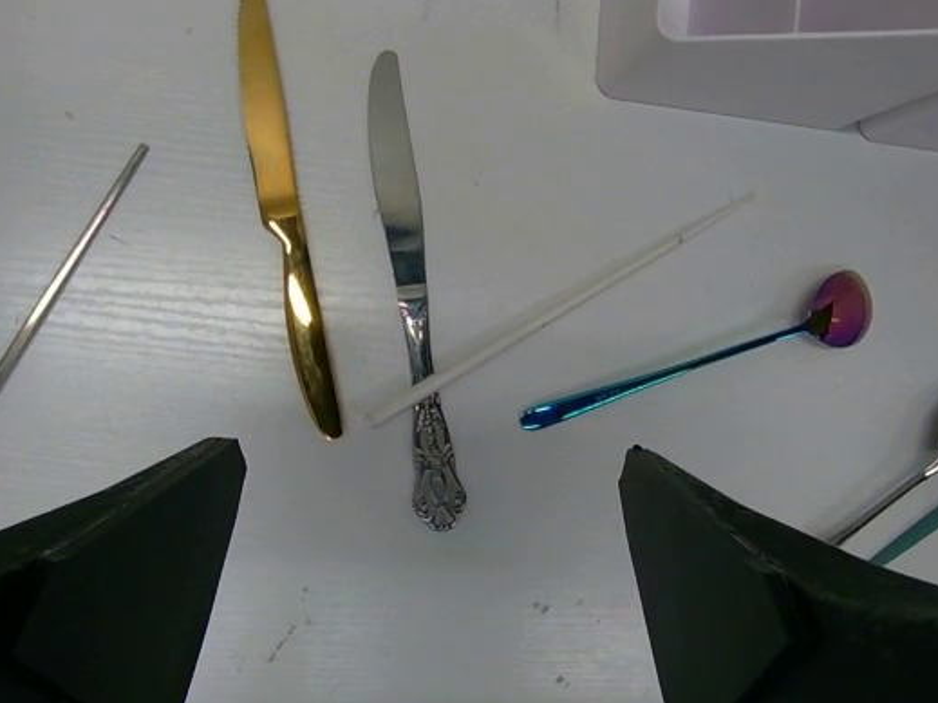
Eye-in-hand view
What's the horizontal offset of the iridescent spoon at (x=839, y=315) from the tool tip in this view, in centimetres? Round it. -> 21 cm right.
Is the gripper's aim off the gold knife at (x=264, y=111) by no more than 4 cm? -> No.
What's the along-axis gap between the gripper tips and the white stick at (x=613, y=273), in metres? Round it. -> 0.19 m.
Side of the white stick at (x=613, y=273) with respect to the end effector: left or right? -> Right.
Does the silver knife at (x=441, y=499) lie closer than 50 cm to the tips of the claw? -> Yes.
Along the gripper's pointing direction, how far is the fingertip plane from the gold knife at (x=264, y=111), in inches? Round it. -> 9 in.
